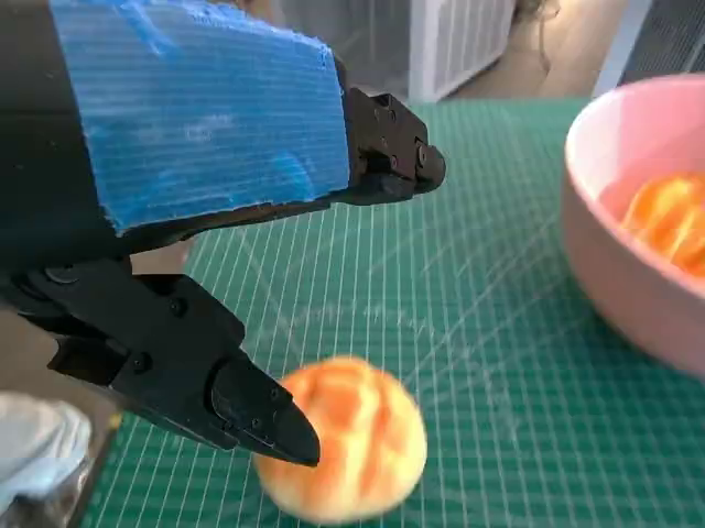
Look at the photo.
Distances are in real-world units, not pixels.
line length the spot at pixel [461, 507] to the spot at pixel [632, 151]: 232 mm
the spot at pixel [281, 497] distance from viewpoint: 161 mm
the spot at pixel [461, 507] observed depth: 202 mm
d_depth(the spot at pixel [632, 151], the spot at pixel [290, 493]): 108 mm
